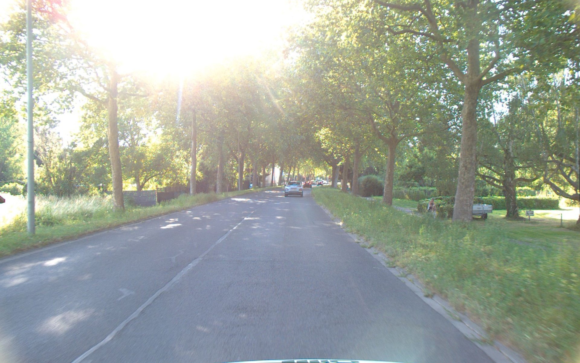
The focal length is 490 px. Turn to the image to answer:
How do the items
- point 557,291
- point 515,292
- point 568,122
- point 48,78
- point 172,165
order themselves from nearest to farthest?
point 557,291
point 515,292
point 48,78
point 568,122
point 172,165

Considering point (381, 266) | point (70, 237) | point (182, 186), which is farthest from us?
point (182, 186)

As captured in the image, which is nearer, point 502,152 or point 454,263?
point 454,263

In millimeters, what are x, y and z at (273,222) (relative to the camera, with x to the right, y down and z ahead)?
(-812, 1606, 18621)

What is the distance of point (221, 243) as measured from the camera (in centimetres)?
1221

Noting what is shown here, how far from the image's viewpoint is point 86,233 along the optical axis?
533 inches

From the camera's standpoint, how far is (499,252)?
840 centimetres

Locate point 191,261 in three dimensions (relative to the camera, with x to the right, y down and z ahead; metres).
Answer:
(-2.01, 1.54, 9.52)

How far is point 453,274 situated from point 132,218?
14.0 metres

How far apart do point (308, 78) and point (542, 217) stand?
2158 cm

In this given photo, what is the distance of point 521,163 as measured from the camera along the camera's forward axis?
24535mm

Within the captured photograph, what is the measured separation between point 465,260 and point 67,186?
49.6m

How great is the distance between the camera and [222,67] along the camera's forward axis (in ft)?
72.5

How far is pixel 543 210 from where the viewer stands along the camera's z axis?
4221 centimetres

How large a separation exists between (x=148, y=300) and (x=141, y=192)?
48.7 metres

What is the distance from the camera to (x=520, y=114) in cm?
2556

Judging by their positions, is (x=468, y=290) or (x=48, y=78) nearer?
(x=468, y=290)

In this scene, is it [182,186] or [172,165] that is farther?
[182,186]

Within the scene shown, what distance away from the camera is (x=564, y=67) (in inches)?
418

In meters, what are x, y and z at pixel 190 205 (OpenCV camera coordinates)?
(-6.12, 1.48, 28.54)

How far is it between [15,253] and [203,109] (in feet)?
75.8

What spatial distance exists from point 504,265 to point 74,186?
165 ft

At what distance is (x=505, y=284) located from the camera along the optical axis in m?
5.97
